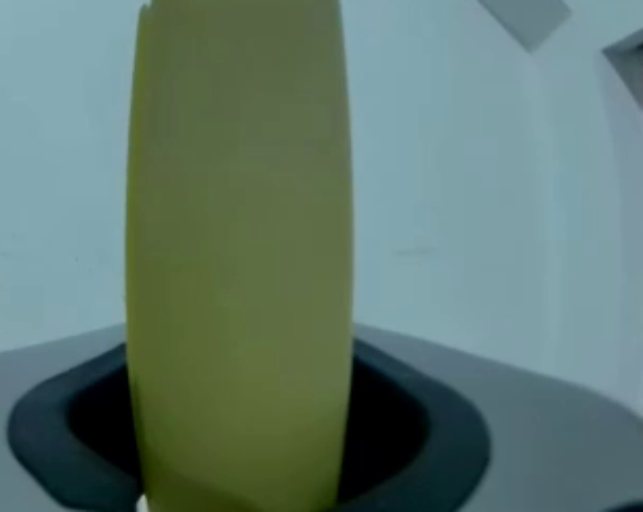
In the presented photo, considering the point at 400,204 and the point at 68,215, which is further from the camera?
the point at 400,204

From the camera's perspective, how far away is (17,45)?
30.9 cm

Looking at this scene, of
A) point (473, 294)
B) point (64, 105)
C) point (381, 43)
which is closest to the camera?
point (64, 105)

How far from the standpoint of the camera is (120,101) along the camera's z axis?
386mm

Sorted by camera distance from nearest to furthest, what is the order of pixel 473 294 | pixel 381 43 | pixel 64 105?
pixel 64 105
pixel 381 43
pixel 473 294

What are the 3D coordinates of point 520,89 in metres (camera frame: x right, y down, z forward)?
(0.441, -0.322, 0.585)

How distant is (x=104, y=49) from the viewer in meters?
0.362

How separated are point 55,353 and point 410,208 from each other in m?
0.625

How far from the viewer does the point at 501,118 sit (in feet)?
1.886

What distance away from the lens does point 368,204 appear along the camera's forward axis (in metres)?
0.512

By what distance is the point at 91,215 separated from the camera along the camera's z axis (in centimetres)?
39.8

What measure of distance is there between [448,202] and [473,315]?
0.212 metres

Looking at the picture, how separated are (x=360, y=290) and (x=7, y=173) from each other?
2.013ft

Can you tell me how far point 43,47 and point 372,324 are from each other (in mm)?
743

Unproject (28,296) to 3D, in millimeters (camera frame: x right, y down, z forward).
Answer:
(-451, 96, 384)

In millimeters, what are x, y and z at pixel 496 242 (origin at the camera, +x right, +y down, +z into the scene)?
(330, -14, 593)

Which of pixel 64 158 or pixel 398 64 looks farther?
pixel 398 64

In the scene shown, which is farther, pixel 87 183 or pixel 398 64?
pixel 398 64

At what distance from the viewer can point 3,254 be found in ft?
1.191

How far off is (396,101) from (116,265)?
0.530m

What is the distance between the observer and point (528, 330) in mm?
640

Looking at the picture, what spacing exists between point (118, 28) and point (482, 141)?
694 mm

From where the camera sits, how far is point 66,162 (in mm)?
375
